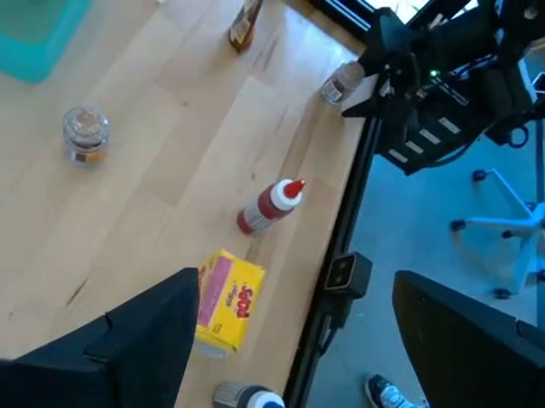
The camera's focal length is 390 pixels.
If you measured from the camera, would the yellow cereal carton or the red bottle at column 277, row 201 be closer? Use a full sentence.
The nearer to the camera, of the yellow cereal carton and the red bottle at column 277, row 201, is the yellow cereal carton.

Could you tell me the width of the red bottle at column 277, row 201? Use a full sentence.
To fit around the red bottle at column 277, row 201, the fingers should spread 1.2 inches.

